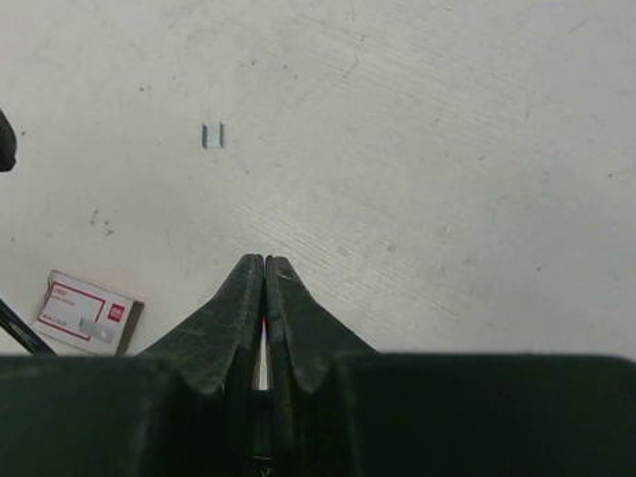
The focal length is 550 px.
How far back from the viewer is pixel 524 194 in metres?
0.32

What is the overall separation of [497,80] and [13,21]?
37.8 cm

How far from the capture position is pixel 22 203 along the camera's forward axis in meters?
0.37

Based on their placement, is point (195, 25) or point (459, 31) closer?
point (459, 31)

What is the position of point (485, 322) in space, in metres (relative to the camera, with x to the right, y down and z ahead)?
(0.092, 0.046, 0.310)

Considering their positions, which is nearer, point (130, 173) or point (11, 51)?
point (130, 173)

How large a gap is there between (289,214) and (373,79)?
0.348 feet

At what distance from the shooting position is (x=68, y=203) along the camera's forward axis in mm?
367

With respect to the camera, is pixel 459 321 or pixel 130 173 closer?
pixel 459 321

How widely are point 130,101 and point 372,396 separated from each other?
0.39m

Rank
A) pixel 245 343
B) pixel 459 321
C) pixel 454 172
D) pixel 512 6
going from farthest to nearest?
pixel 512 6
pixel 454 172
pixel 459 321
pixel 245 343

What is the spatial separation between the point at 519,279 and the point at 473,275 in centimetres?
2.4

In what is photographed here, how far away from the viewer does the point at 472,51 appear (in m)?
0.35

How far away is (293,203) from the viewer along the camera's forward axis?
343 mm

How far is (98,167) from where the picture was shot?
1.213 feet

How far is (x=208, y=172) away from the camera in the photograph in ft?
1.17

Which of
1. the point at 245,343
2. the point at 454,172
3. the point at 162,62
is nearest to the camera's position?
the point at 245,343

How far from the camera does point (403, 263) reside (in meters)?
0.32

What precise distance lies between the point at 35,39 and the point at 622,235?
17.10 inches

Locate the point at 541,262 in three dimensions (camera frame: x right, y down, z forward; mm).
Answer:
(124, 13, 314)

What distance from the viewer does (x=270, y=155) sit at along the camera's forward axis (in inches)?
13.91

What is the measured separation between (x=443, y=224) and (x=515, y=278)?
4.9 cm

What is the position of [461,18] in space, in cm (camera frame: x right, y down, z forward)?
(9.5, -14.5, 35.8)
